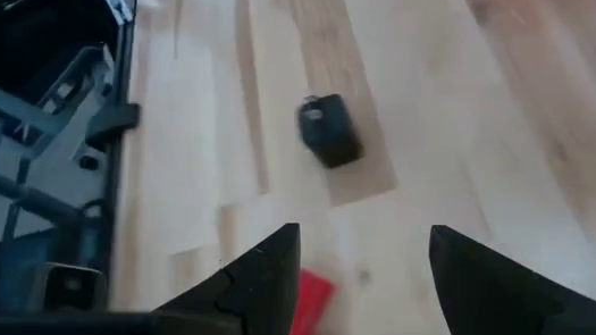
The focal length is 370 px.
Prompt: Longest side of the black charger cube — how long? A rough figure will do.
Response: Roughly 2 in

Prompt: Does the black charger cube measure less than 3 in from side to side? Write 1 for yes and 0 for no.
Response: 1

